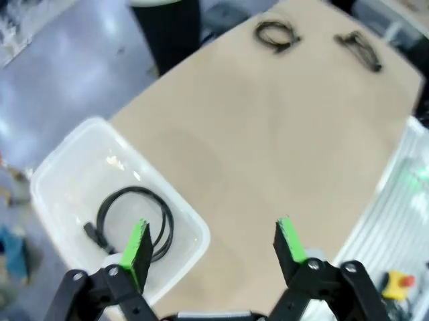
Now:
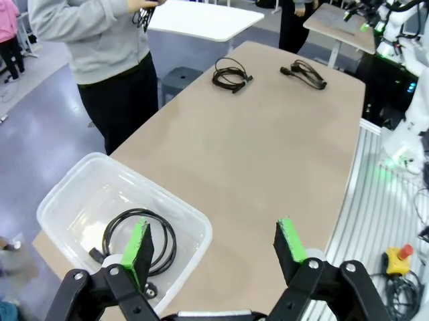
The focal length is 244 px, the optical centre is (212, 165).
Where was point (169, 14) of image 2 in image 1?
out of view
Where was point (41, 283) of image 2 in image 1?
hidden
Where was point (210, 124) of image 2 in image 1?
[239, 90]
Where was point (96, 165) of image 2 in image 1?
[95, 132]
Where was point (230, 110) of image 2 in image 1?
[265, 76]
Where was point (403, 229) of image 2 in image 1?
[414, 251]
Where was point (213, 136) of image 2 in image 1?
[240, 106]
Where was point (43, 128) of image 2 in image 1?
[68, 52]
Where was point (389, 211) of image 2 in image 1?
[407, 228]
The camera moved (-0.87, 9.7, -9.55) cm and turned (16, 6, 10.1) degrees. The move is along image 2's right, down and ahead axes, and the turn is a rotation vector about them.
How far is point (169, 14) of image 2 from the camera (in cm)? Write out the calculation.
Match in image 1: out of view, so can't triangulate
Estimated depth ~ 136.4 cm
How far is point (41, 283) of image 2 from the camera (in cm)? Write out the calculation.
Match in image 1: hidden, so can't triangulate
Estimated depth ~ 117.0 cm
